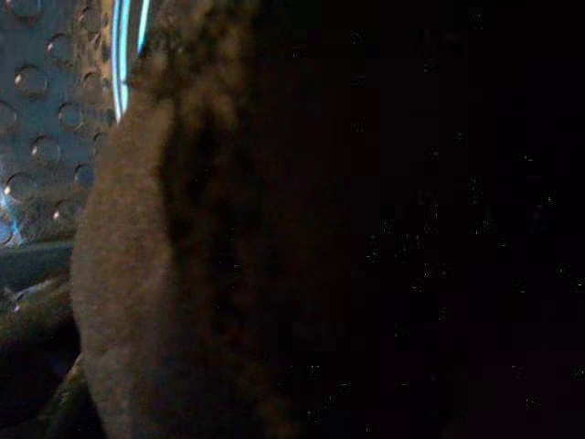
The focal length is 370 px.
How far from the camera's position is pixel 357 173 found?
0.061 meters

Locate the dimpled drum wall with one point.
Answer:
(46, 118)

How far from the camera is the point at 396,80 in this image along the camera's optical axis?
6.2 centimetres

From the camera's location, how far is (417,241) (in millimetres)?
65

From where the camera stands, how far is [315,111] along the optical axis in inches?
2.29

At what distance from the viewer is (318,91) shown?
58 mm

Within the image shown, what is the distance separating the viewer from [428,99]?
2.49 inches

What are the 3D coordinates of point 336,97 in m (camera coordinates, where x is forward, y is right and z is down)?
(0.060, 0.007, -0.019)

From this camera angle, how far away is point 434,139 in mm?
64

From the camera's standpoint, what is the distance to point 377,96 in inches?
2.42

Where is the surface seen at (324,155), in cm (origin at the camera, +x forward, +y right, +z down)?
(5.9, 0.5, -1.0)
